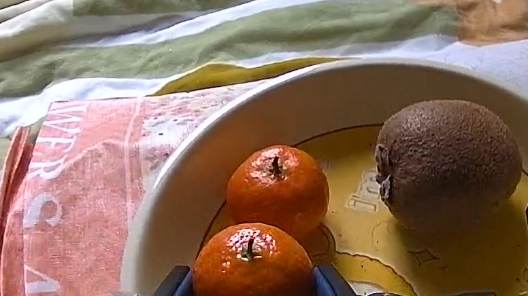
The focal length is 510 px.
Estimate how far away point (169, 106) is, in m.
0.298
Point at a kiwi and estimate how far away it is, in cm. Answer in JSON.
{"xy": [450, 165], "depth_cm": 17.2}
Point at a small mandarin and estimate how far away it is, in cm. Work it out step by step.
Pixel: (278, 191)
Edge pixels: (231, 175), (327, 204)
Apparent size = sqrt((327 - 231)^2 + (204 - 175)^2) = 100 px
Actual size ≈ 3.8 cm
Depth = focal length * actual size / apparent size = 510 * 3.8 / 100 = 19.4 cm
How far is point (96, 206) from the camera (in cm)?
23.2
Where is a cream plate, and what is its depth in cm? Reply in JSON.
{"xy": [399, 86], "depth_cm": 22.5}
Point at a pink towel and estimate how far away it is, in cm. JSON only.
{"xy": [73, 195], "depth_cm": 23.5}
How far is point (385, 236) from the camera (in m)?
0.200
